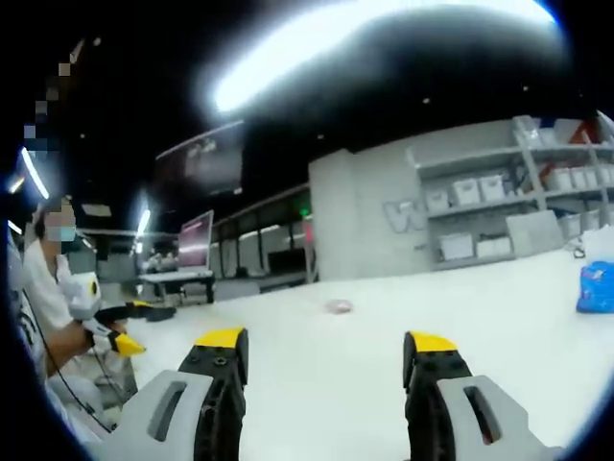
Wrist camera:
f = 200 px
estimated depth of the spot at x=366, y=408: 0.13 m.
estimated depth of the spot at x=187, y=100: 1.59 m.
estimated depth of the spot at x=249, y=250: 4.64 m.
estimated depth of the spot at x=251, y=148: 2.99 m.
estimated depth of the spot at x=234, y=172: 0.72 m.
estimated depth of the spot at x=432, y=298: 0.50 m.
